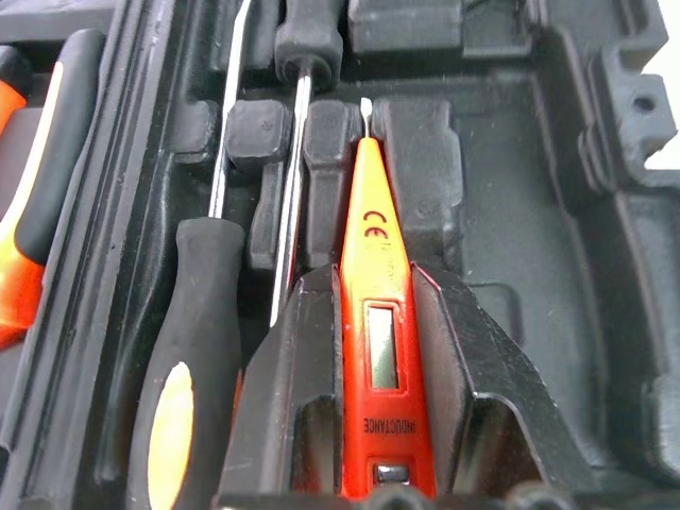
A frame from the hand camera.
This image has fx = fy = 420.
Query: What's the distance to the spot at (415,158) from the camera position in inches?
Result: 4.3 inches.
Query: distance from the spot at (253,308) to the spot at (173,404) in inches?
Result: 1.2 inches.
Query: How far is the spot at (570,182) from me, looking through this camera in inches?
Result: 4.5 inches.
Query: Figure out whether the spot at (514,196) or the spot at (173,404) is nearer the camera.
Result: The spot at (173,404).
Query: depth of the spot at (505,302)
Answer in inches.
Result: 4.4 inches.
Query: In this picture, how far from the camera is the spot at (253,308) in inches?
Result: 4.4 inches.
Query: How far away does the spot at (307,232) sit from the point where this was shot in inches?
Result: 4.3 inches.
